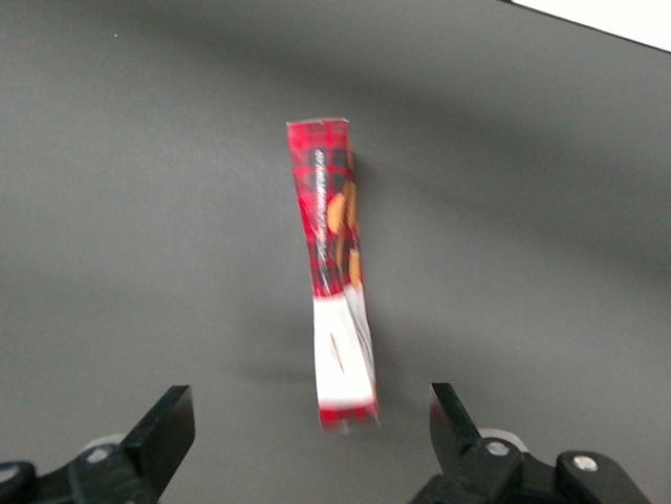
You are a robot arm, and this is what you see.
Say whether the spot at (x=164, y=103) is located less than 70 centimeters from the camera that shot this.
Yes
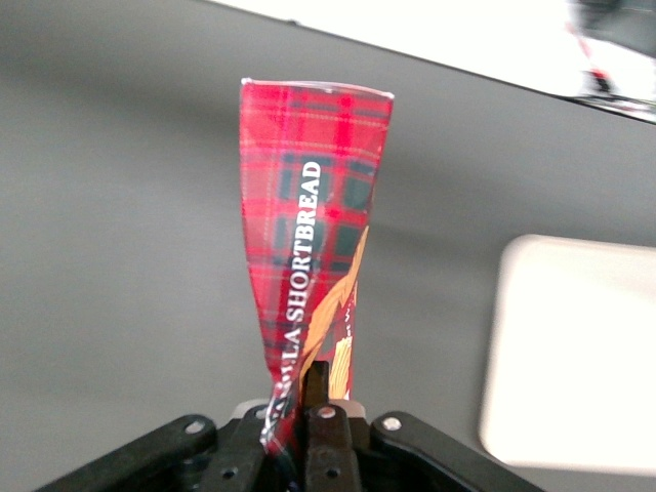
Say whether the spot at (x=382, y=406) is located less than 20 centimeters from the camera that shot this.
No
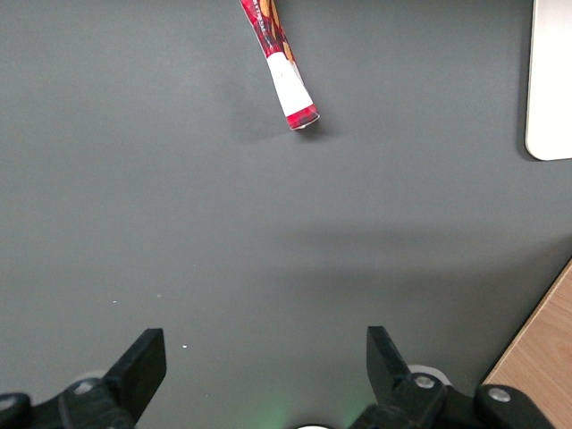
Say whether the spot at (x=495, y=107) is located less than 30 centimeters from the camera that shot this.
No
